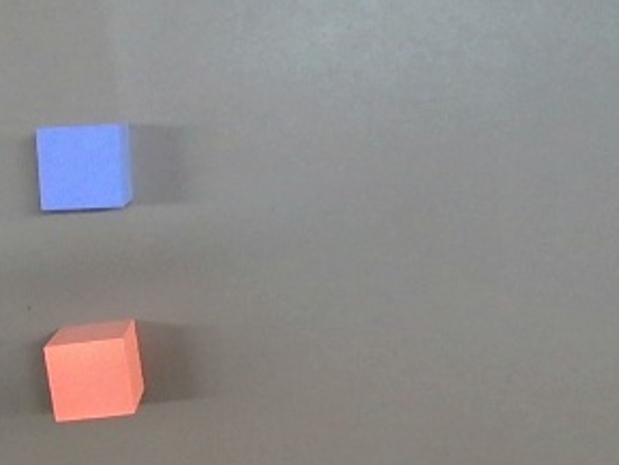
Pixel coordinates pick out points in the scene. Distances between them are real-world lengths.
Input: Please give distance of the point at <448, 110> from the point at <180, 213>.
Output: about 0.225 metres
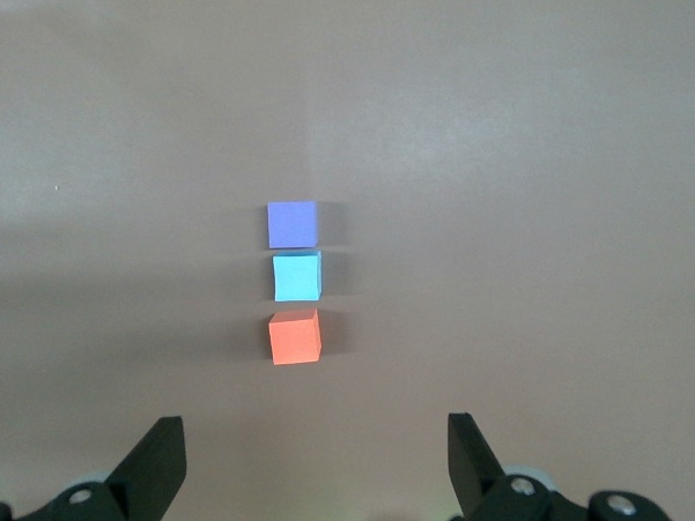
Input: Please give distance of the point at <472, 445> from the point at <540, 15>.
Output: about 0.646 metres
